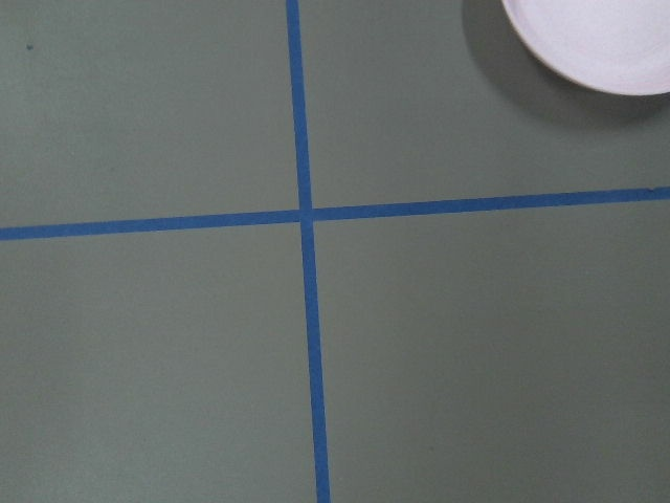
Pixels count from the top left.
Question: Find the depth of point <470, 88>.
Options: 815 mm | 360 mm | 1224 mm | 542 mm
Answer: 360 mm

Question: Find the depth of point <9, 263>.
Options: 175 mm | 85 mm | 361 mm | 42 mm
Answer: 361 mm

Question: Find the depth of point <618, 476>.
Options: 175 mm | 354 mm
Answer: 354 mm

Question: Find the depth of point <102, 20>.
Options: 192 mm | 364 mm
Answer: 364 mm

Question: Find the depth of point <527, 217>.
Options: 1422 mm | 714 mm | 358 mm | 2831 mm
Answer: 358 mm

